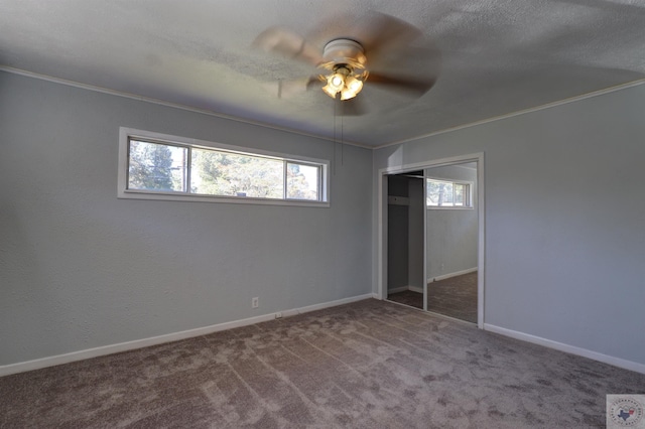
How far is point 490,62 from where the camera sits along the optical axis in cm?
222

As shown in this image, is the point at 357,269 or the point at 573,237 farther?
the point at 357,269

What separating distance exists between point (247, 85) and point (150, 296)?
7.57 ft

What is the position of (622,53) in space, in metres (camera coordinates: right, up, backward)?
(2.14, 1.15, -2.07)

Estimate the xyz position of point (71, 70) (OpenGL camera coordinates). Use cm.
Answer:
(-210, 120, -241)

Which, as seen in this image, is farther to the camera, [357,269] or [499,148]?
[357,269]

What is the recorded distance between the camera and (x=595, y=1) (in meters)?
1.58

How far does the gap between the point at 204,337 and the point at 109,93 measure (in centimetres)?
265

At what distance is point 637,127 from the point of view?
2520 mm

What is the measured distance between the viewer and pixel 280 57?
7.17 ft

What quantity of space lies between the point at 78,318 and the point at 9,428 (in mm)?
955

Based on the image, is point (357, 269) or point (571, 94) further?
point (357, 269)

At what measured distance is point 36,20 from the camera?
1.80 meters

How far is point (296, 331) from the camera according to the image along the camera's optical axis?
3348 mm

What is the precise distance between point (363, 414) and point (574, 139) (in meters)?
3.17

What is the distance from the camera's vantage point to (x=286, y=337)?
10.4 ft

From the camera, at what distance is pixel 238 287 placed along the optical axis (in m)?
3.50

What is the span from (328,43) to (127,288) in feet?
9.35

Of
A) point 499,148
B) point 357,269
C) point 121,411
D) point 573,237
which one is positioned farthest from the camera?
point 357,269

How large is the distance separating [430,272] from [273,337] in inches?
96.2

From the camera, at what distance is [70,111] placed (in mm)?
2609

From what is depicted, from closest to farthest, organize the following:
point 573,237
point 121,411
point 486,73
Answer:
point 121,411 < point 486,73 < point 573,237

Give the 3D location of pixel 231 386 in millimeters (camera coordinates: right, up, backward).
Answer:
(-715, -1348, -2266)
